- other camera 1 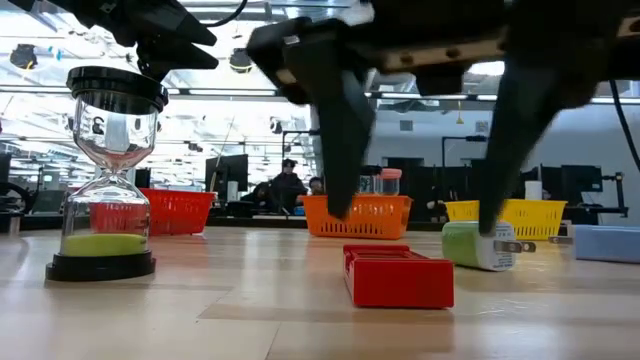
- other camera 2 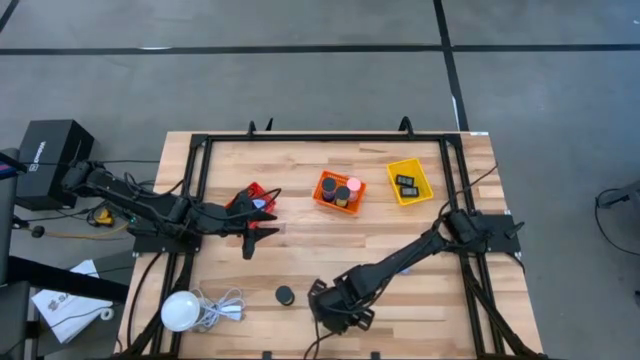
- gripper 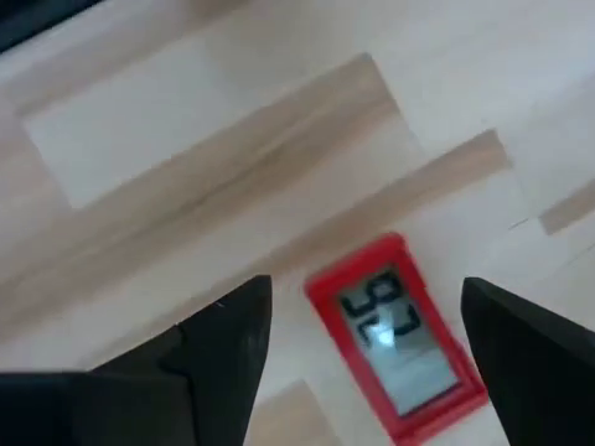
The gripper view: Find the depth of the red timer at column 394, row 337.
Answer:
13.6 cm.
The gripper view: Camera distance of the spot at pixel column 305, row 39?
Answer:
13.3 cm.
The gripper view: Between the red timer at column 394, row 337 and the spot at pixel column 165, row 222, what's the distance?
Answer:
8.6 cm.
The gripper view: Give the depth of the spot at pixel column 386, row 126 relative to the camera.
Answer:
13.4 cm.
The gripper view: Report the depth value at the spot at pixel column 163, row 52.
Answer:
13.4 cm.
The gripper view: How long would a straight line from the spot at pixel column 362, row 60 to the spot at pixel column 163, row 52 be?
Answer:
6.5 cm.
